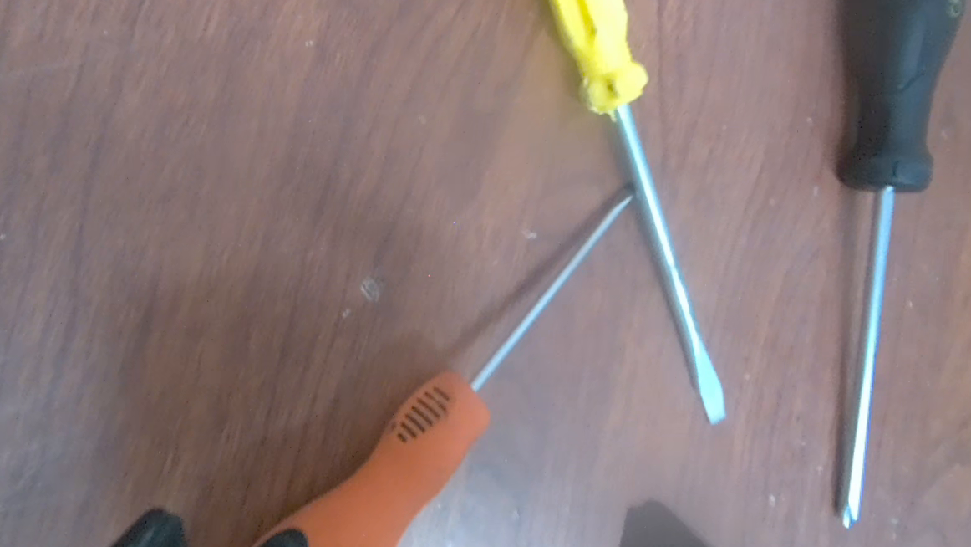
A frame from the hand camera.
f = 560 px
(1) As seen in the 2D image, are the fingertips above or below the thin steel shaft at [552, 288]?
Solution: below
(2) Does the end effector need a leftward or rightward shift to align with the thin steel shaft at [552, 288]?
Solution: right
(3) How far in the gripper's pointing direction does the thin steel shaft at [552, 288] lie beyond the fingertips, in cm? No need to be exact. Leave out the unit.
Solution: 6
